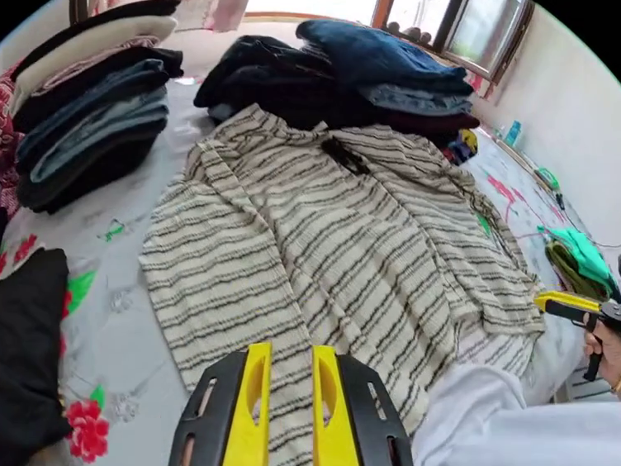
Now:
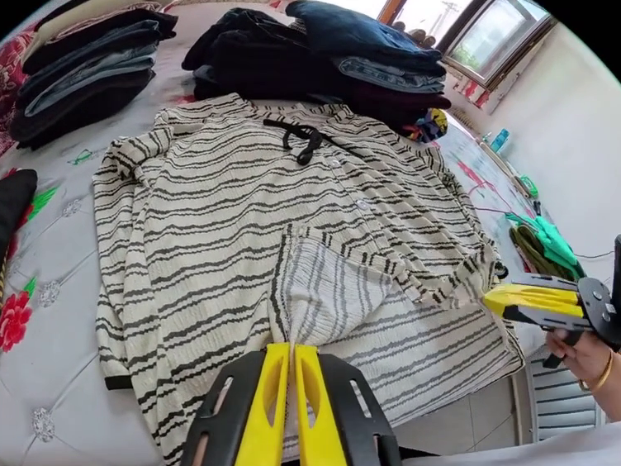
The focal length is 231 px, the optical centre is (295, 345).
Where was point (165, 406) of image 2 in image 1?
out of view
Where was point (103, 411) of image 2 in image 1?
out of view
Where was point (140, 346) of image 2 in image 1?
hidden
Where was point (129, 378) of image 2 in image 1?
out of view
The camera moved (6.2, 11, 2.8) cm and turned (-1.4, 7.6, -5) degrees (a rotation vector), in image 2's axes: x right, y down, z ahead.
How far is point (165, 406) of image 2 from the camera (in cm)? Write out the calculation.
Same point in image 1: out of view, so can't triangulate
Estimated depth: about 17.9 cm
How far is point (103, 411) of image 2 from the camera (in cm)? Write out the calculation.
Same point in image 1: out of view, so can't triangulate
Estimated depth: about 16.8 cm
